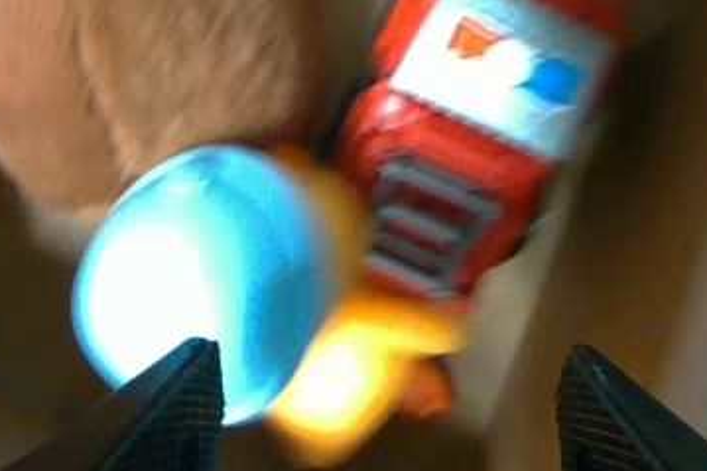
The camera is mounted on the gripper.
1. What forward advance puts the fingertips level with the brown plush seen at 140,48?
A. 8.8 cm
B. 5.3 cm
B.
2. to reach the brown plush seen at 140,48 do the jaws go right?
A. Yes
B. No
B.
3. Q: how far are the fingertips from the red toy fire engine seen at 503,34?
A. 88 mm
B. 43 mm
A.
